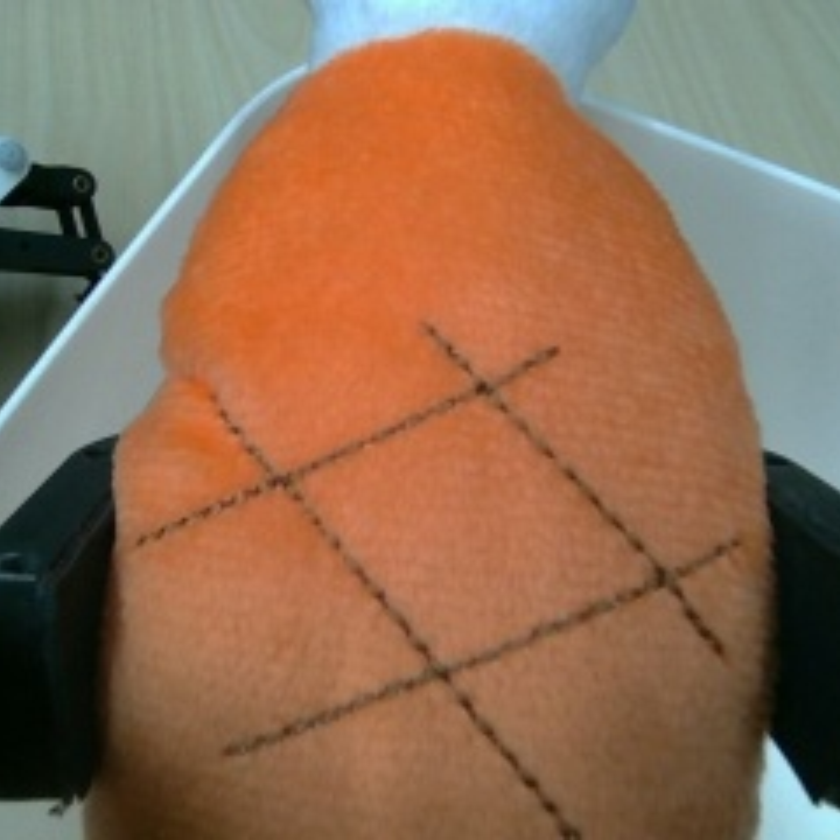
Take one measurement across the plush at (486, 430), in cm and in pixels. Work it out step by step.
Real size ≈ 6.3 cm
Endpoints: (131, 430), (754, 430)
Size in the image = 754 - 131 = 623 px
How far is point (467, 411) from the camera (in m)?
0.068
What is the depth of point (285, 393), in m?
0.070
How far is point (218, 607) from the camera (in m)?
0.067
